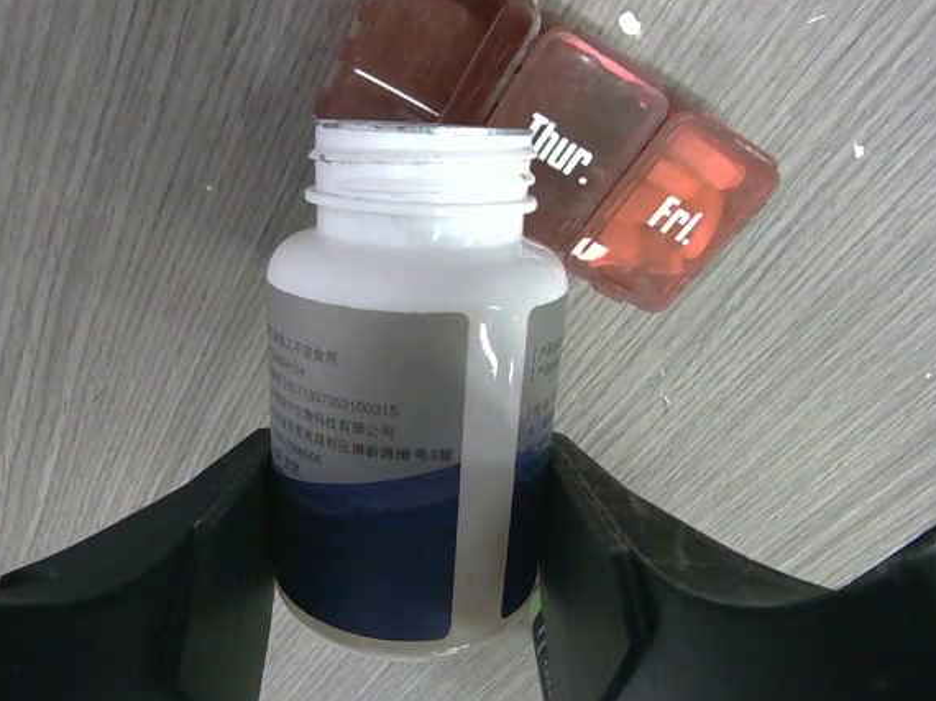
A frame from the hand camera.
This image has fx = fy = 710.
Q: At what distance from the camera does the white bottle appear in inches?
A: 3.9 in
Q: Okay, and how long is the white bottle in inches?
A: 3.3 in
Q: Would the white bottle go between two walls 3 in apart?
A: yes
